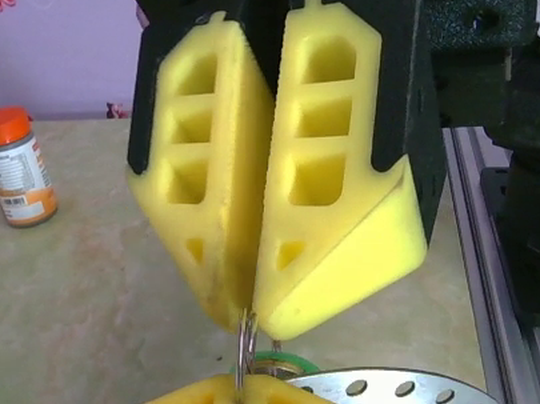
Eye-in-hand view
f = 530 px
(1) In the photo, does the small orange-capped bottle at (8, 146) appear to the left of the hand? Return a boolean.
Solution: True
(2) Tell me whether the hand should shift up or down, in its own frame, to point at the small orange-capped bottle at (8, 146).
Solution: Down.
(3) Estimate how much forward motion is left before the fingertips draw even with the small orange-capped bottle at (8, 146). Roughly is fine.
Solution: Roughly 37 cm.
